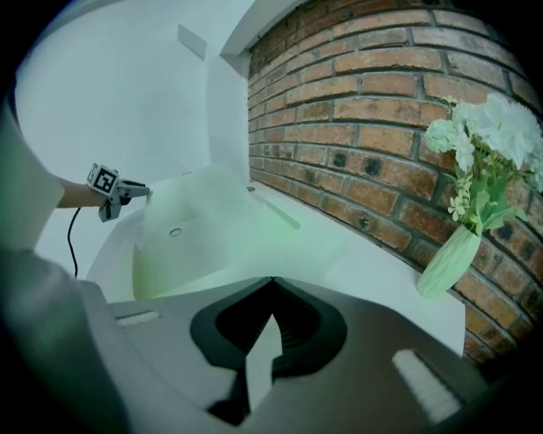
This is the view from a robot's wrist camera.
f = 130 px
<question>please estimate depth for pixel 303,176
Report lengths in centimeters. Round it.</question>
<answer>38</answer>
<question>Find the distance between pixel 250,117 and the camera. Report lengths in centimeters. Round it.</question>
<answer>52</answer>
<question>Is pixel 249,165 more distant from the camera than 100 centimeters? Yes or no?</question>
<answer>no</answer>
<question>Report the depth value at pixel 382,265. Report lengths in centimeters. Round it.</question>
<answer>19</answer>
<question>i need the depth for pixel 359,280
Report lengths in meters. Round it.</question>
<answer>0.17</answer>
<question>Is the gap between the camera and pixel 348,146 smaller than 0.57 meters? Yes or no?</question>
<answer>yes</answer>
